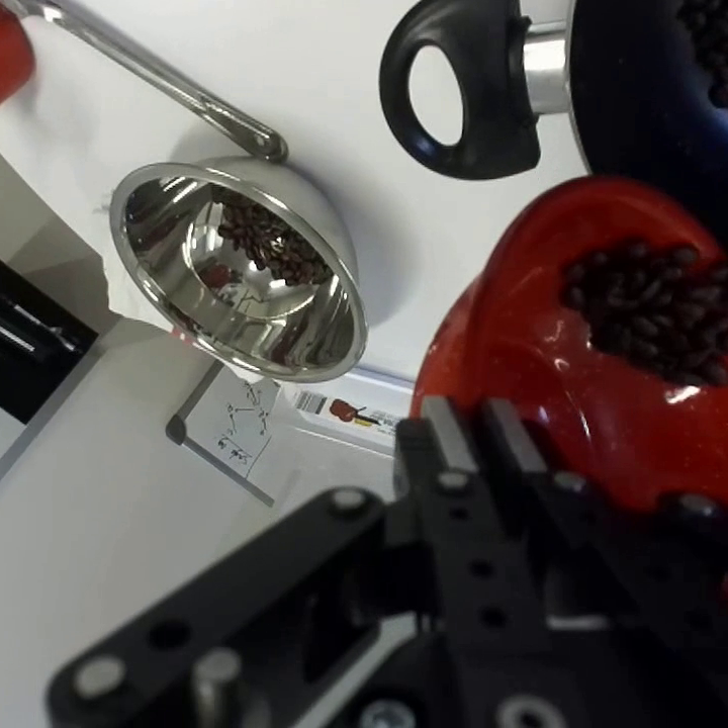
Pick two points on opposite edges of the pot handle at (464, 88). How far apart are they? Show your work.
Actual size ≈ 5.6 cm
Edge pixels: (380, 96), (525, 83)
Size in the image = √((525 - 380)² + (96 - 83)²) = 146 px
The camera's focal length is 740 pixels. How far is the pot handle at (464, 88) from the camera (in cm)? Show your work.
Distance from the camera = focal length × actual size / size in the image = 740 × 5.6 / 146 = 28.4 cm
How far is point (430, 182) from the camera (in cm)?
46.7
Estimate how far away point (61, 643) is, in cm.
117.2
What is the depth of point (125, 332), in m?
1.338
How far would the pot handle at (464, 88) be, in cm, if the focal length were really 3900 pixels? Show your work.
Distance from the camera = focal length × actual size / size in the image = 3900 × 5.6 / 146 = 149.6 cm
